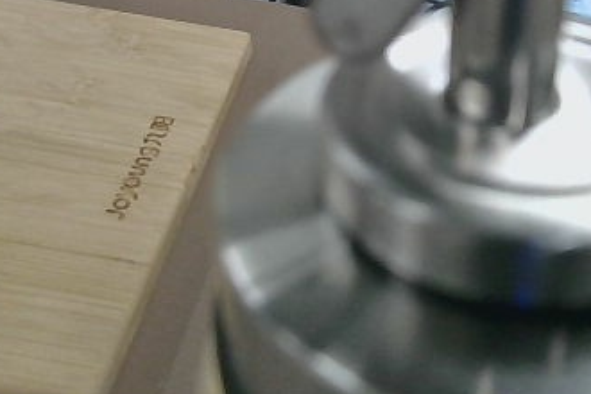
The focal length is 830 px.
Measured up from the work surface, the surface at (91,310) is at 15 mm.
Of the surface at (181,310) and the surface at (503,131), the surface at (181,310) is lower.
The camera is 296 mm above the work surface.
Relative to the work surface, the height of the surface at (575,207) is 207 mm.
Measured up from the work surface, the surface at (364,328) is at 187 mm.
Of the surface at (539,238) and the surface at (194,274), the surface at (539,238) is higher.
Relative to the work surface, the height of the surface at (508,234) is 204 mm.
